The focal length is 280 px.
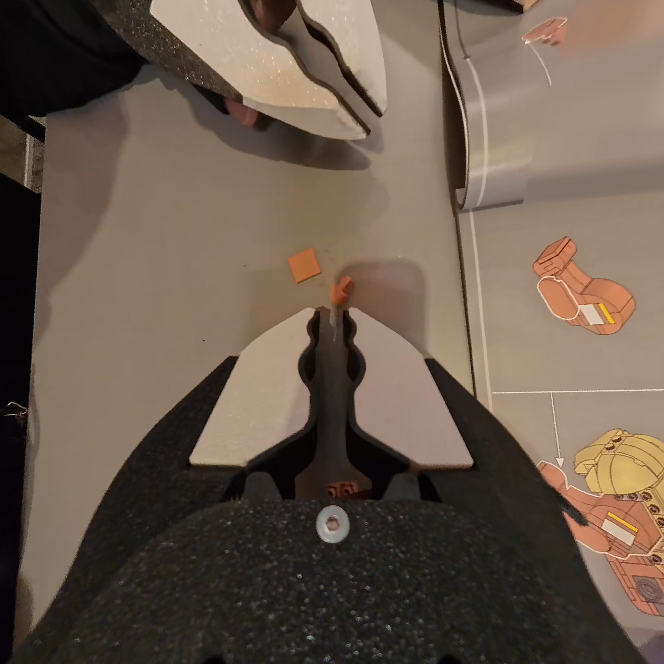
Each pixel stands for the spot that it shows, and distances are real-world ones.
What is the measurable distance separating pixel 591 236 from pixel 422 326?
0.273 feet

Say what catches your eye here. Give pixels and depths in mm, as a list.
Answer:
- small brown brick (341, 289): 151 mm

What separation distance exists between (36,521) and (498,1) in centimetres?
42.0

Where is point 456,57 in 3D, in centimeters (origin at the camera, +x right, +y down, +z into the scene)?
(6.2, -13.7, 13.9)

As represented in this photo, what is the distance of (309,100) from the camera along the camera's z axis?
11.6 centimetres

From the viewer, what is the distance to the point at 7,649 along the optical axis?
7.15 inches

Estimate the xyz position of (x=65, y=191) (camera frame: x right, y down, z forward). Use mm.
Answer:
(-204, -108, 213)

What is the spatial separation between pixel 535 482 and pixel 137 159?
0.915 ft

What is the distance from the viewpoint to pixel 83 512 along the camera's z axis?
0.597 feet

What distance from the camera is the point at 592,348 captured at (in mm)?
123

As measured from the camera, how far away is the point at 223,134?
0.606 feet

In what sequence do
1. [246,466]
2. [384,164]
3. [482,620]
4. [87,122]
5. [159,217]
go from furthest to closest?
[87,122] → [159,217] → [384,164] → [246,466] → [482,620]

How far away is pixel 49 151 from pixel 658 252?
39.5cm

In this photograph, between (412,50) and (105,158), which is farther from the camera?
(105,158)

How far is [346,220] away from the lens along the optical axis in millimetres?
160

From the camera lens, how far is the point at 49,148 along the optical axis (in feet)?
0.728

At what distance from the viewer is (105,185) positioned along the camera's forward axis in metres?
0.204

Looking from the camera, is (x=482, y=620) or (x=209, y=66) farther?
(x=209, y=66)
